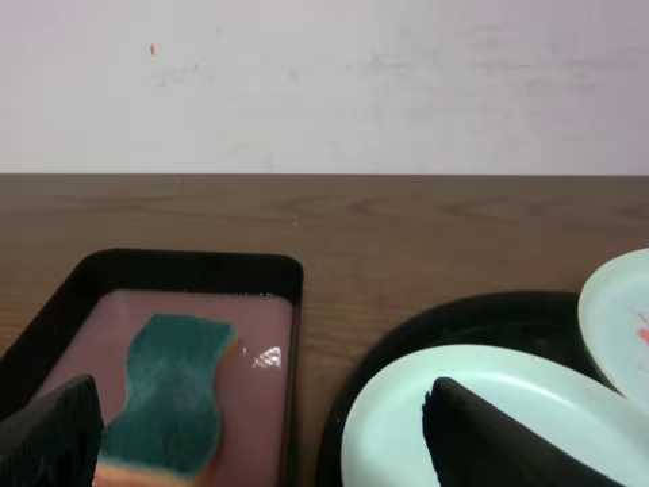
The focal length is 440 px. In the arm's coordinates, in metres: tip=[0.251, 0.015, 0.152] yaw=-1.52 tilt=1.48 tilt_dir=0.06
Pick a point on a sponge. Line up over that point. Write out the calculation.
Sponge: at (161, 434)
Going straight down, the gripper lands: below the image
Gap right in the image ≈ -0.058 m
Gap up in the image ≈ 0.085 m
Image right, in the arm's axes = (cos(yaw), sin(yaw)) = (cos(-1.52), sin(-1.52)) = (0.051, -0.999)
Image up, in the arm's axes = (-sin(yaw), cos(yaw)) = (0.999, 0.051)
Move = gap right * image right + gap up * image up = -0.058 * (0.051, -0.999) + 0.085 * (0.999, 0.051) = (0.082, 0.062) m
Goal = tip + move = (0.251, 0.015) + (0.082, 0.062) = (0.333, 0.077) m
Distance to move = sqrt(0.082^2 + 0.062^2) = 0.103 m
Lined up to begin with (within 0.02 m)? 0.103 >= 0.02, so no
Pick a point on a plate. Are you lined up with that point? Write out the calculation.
Plate: at (561, 403)
Going straight down, the gripper lands: below the image
Gap right in the image ≈ 0.180 m
Gap up in the image ≈ 0.116 m
Image right, in the arm's axes = (cos(yaw), sin(yaw)) = (cos(-1.52), sin(-1.52)) = (0.051, -0.999)
Image up, in the arm's axes = (-sin(yaw), cos(yaw)) = (0.999, 0.051)
Move = gap right * image right + gap up * image up = 0.180 * (0.051, -0.999) + 0.116 * (0.999, 0.051) = (0.125, -0.174) m
Goal = tip + move = (0.251, 0.015) + (0.125, -0.174) = (0.376, -0.159) m
Distance to move = sqrt(0.125^2 + (-0.174)^2) = 0.214 m
Lined up (within 0.02 m)? 0.214 >= 0.02, so no
